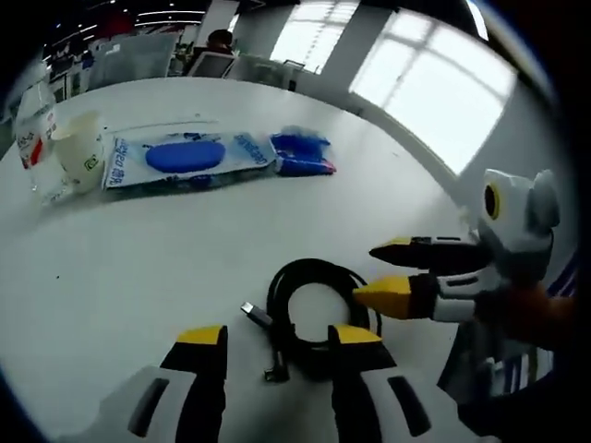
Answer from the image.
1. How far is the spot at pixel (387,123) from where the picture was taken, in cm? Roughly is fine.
176 cm.
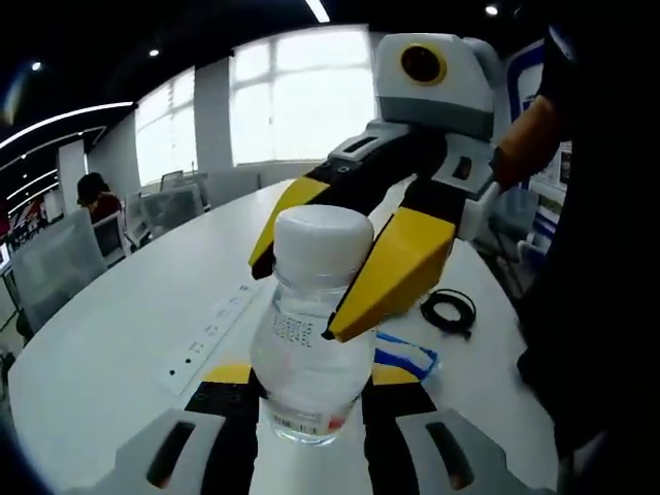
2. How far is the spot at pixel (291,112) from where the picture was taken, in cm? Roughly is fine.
198 cm.
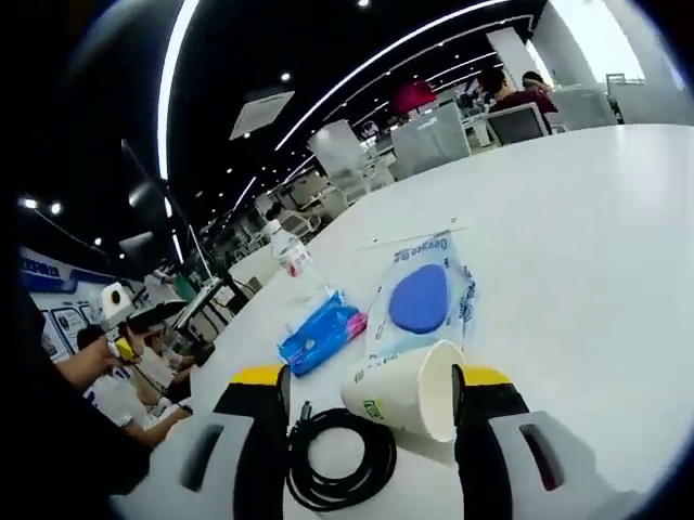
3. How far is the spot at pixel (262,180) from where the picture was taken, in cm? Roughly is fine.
482 cm.
